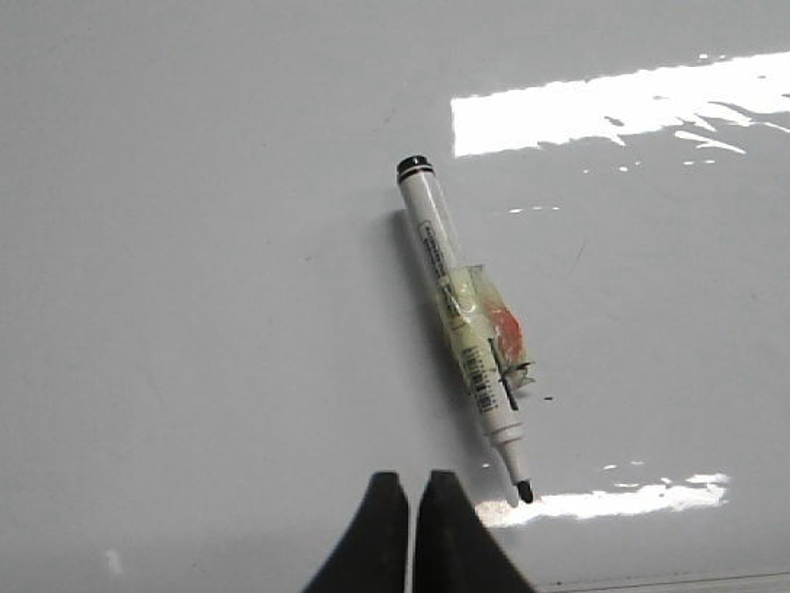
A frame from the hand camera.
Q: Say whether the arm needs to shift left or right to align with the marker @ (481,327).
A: Right
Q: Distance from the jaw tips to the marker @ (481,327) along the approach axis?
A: Around 14.4 centimetres
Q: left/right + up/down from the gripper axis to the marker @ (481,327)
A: 2.7 centimetres to the right, 2.2 centimetres down
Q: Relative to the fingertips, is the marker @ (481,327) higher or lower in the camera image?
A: Higher
